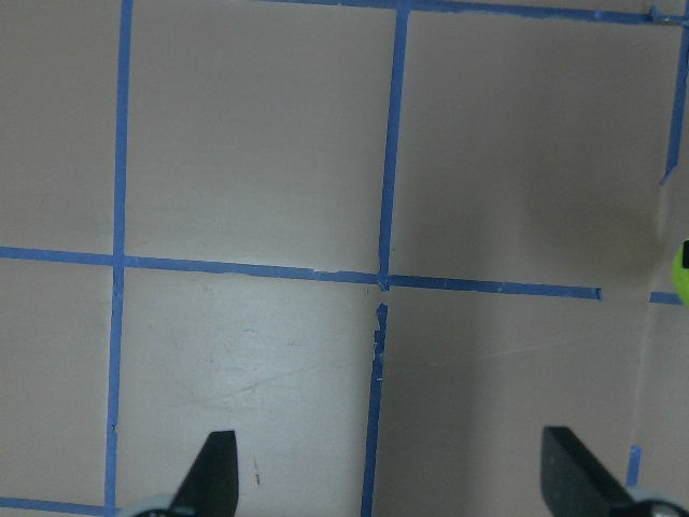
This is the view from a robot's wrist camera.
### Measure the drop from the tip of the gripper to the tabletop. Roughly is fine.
290 mm

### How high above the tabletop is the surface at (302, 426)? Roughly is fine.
0 mm

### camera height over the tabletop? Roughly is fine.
445 mm

